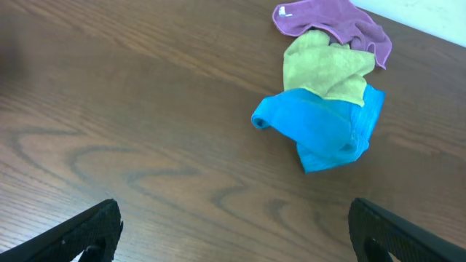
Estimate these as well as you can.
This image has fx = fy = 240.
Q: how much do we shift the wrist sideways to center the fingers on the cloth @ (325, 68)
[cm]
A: 17.9 centimeters to the right
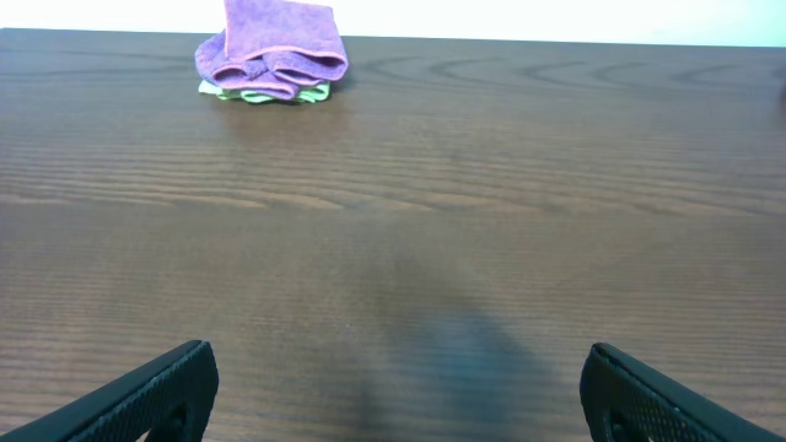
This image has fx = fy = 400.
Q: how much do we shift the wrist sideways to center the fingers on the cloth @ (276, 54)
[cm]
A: 11.9 centimeters to the left
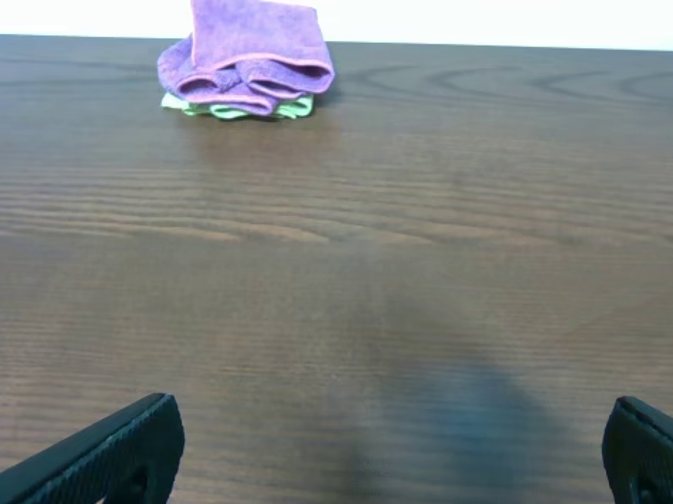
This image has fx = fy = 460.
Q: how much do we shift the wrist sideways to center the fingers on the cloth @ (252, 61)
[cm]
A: 11.8 centimeters to the left
